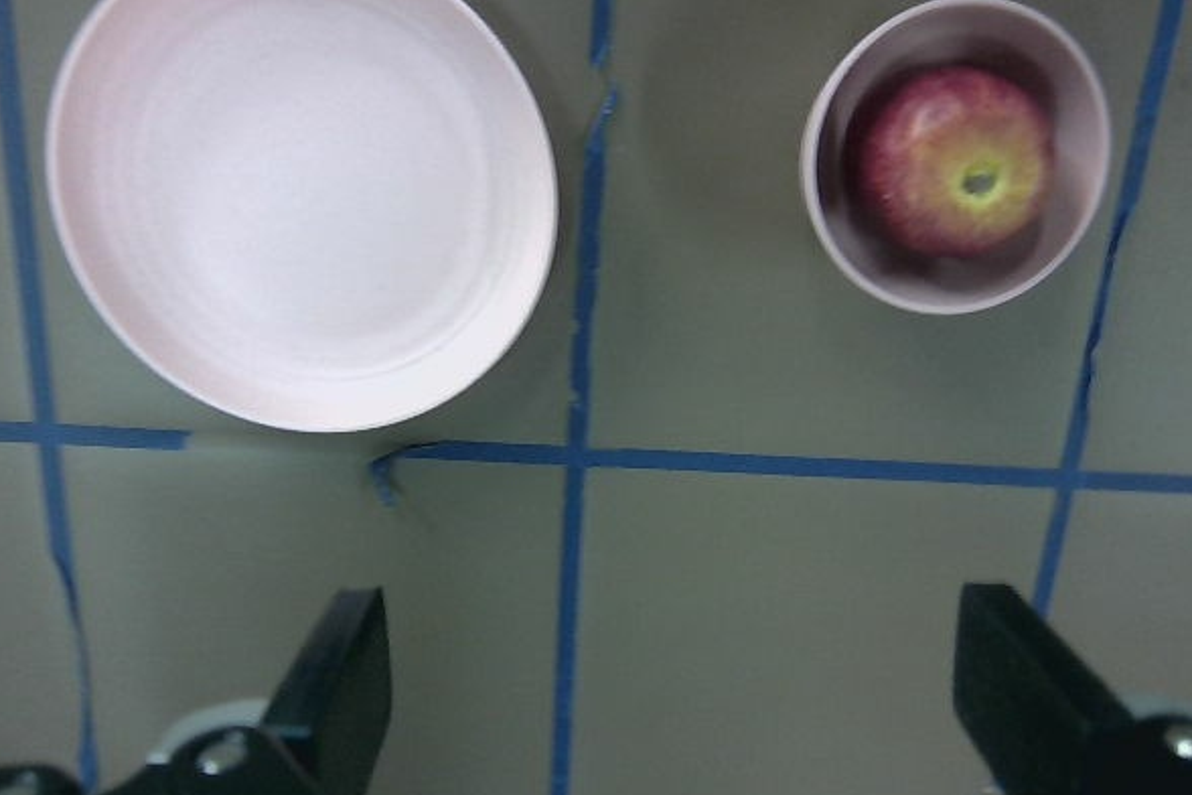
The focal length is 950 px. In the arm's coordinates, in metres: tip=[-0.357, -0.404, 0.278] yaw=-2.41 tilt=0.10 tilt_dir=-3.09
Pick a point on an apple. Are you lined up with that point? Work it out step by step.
Apple: pixel (955, 149)
Going straight down, the gripper lands at: (592, 307)
Error right in the picture: about 0.134 m
Error up in the picture: about 0.068 m
Picture right, in the arm's axes = (cos(yaw), sin(yaw)) = (cos(-2.41), sin(-2.41)) = (-0.744, -0.668)
Picture up, in the arm's axes = (-sin(yaw), cos(yaw)) = (0.668, -0.744)
Move = error right * picture right + error up * picture up = 0.134 * (-0.744, -0.668) + 0.068 * (0.668, -0.744) = (-0.054, -0.140) m
Target = tip + move = (-0.357, -0.404) + (-0.054, -0.140) = (-0.411, -0.544) m
Length of the move = sqrt((-0.054)^2 + (-0.140)^2) = 0.150 m
Lined up (within 0.02 m)? 0.150 >= 0.02, so no
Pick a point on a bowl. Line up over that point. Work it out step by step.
Bowl: pixel (1004, 37)
Going straight down, the gripper lands at: (592, 307)
Error right in the picture: about 0.161 m
Error up in the picture: about 0.108 m
Picture right, in the arm's axes = (cos(yaw), sin(yaw)) = (cos(-2.41), sin(-2.41)) = (-0.744, -0.668)
Picture up, in the arm's axes = (-sin(yaw), cos(yaw)) = (0.668, -0.744)
Move = error right * picture right + error up * picture up = 0.161 * (-0.744, -0.668) + 0.108 * (0.668, -0.744) = (-0.048, -0.188) m
Target = tip + move = (-0.357, -0.404) + (-0.048, -0.188) = (-0.405, -0.592) m
Length of the move = sqrt((-0.048)^2 + (-0.188)^2) = 0.194 m
Lined up before the move (within 0.02 m)? 0.194 >= 0.02, so no
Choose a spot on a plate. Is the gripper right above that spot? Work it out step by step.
Plate: pixel (303, 179)
Going straight down, the gripper lands at: (592, 307)
Error right in the picture: about -0.121 m
Error up in the picture: about 0.060 m
Picture right, in the arm's axes = (cos(yaw), sin(yaw)) = (cos(-2.41), sin(-2.41)) = (-0.744, -0.668)
Picture up, in the arm's axes = (-sin(yaw), cos(yaw)) = (0.668, -0.744)
Move = error right * picture right + error up * picture up = -0.121 * (-0.744, -0.668) + 0.060 * (0.668, -0.744) = (0.130, 0.036) m
Target = tip + move = (-0.357, -0.404) + (0.130, 0.036) = (-0.227, -0.368) m
Length of the move = sqrt(0.130^2 + 0.036^2) = 0.135 m
Lined up (within 0.02 m)? 0.135 >= 0.02, so no
